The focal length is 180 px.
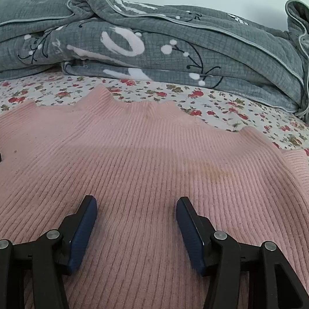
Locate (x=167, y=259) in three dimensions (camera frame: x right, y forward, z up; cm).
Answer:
(0.8, 8.8, -5.9)

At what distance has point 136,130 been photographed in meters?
0.191

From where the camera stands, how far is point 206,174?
143mm

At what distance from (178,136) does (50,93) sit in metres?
0.273

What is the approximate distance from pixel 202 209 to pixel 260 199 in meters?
0.050

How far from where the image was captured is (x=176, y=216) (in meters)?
0.112

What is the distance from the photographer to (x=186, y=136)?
0.635 ft

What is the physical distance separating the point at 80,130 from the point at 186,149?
11.3cm

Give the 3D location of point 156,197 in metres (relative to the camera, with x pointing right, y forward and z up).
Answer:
(0.002, 0.123, -0.030)

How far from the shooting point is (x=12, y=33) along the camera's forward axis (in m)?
0.271

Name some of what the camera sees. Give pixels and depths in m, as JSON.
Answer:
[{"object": "crumpled grey quilt", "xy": [133, 44], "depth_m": 0.316}, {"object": "pink ribbed sweater", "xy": [133, 161], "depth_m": 0.151}]

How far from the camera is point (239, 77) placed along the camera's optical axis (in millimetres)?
341

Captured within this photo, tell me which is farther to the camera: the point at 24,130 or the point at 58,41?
the point at 58,41

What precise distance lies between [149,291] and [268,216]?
9.7 cm

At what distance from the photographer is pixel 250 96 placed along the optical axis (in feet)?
1.135

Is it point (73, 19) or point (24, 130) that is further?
point (73, 19)

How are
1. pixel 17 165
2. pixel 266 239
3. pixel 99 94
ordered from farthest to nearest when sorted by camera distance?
pixel 99 94 > pixel 17 165 > pixel 266 239

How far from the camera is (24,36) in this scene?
0.294 meters
